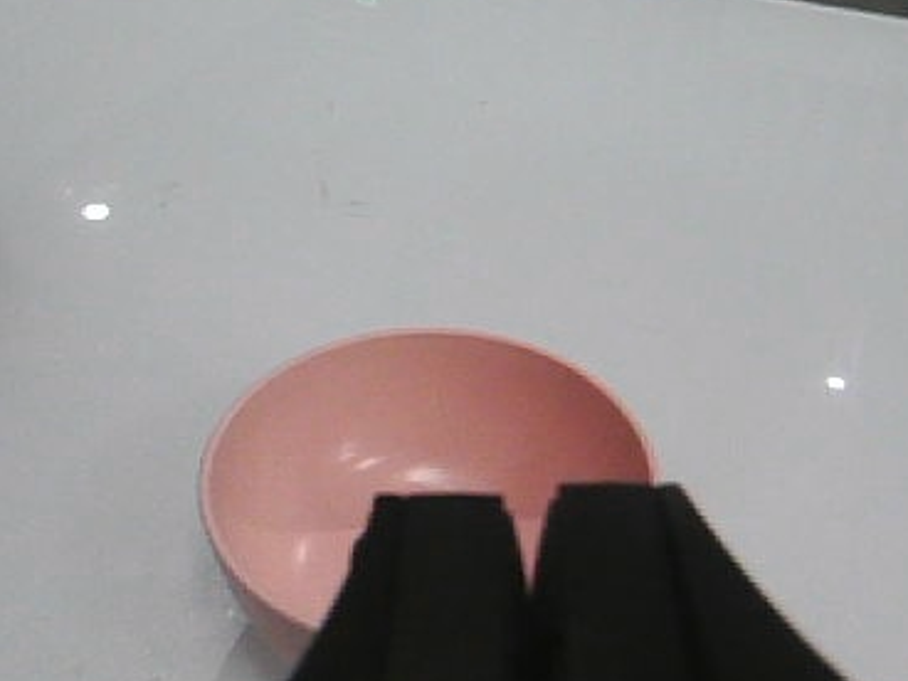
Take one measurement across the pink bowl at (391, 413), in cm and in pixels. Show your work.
Physical size ~ 13.5 cm
Edge pixels: (206, 519), (617, 404)
Size in the image = sqrt((617 - 206)**2 + (519 - 404)**2) = 427 px
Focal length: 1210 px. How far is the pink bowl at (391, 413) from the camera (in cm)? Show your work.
Distance from the camera = focal length * physical size / size in the image = 1210 * 13.5 / 427 = 38.3 cm
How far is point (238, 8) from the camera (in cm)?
80.1
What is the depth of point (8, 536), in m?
0.401
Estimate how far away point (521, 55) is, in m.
0.771
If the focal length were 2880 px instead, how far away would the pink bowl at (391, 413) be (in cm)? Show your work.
Distance from the camera = focal length * physical size / size in the image = 2880 * 13.5 / 427 = 91.1 cm
